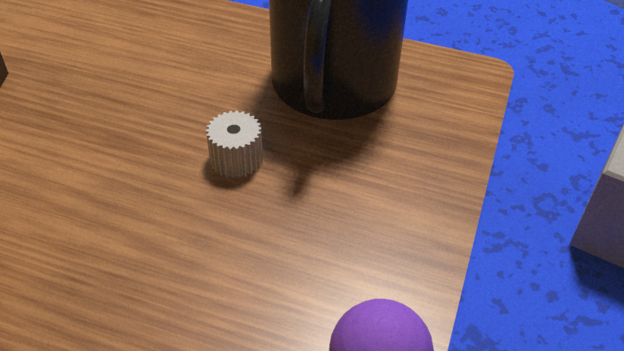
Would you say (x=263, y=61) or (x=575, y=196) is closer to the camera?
(x=575, y=196)

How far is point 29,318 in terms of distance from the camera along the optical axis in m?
0.32

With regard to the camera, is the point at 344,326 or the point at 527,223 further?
the point at 527,223

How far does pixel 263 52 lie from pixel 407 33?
9.9 cm

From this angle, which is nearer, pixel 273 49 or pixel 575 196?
pixel 575 196

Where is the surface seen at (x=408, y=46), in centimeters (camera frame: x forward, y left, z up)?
(46.3, -6.4, 8.5)

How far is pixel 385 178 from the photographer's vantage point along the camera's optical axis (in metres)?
0.38

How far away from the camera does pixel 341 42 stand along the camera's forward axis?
1.223 ft

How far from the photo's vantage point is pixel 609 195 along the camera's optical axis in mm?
322

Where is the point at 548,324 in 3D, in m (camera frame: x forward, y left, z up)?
(0.325, -0.109, -0.069)

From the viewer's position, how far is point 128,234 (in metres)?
0.35

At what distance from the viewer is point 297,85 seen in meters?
0.40

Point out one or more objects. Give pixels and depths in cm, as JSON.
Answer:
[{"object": "gear", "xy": [235, 144], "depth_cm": 36.7}, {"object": "mug", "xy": [348, 47], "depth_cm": 37.6}]

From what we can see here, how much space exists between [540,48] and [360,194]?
0.18 metres

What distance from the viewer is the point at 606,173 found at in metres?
0.32

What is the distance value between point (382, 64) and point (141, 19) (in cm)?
18.2

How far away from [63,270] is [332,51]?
0.580 ft

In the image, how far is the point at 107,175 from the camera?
0.38 metres
